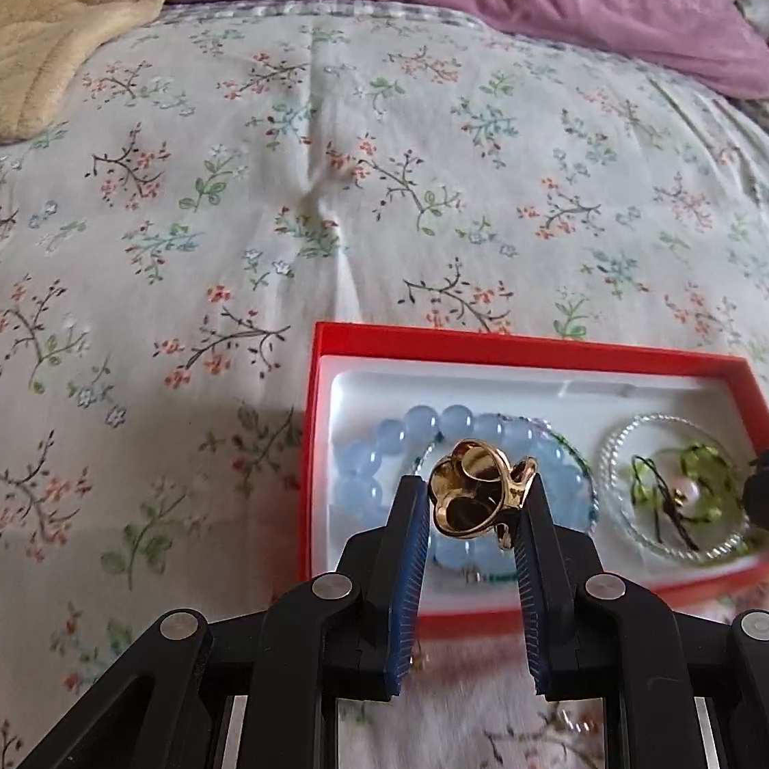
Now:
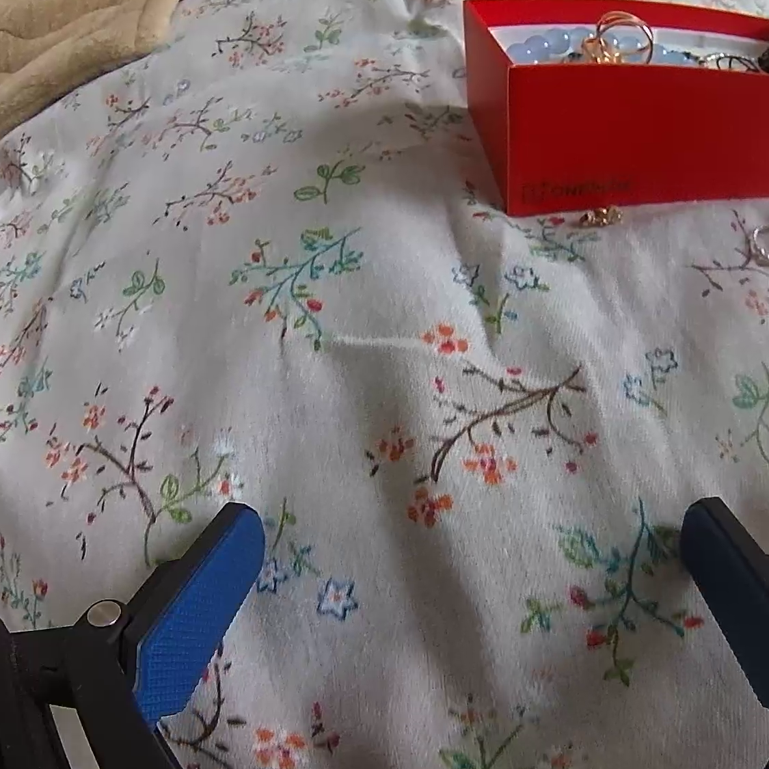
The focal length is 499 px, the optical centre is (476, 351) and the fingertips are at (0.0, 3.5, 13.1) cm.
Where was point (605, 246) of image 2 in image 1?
[397, 714]
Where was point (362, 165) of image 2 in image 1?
[170, 539]
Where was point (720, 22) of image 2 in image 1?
[656, 361]
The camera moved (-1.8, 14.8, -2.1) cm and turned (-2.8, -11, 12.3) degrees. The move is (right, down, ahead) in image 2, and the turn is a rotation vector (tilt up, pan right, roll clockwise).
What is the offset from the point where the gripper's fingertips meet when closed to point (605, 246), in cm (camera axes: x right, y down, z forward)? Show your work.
In image 1: (397, 714)
Lens distortion: too large to triangulate
Depth ≈ 16.0 cm
Right of the camera ≈ 4.3 cm
Down from the camera ≈ -3.5 cm
Offset = (right, down, depth) - fingertips = (4.3, -3.5, 16.0) - (0.0, 3.5, 13.1) = (4.3, -7.0, 2.9) cm
Between the fingers? no
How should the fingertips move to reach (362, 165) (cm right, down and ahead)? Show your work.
In image 1: (170, 539)
Lens distortion: too large to triangulate
Depth ≈ 18.4 cm
Right of the camera ≈ -4.5 cm
Down from the camera ≈ -7.3 cm
Offset = (right, down, depth) - fingertips = (-4.5, -7.3, 18.4) - (0.0, 3.5, 13.1) = (-4.5, -10.8, 5.3) cm
Between the fingers? no
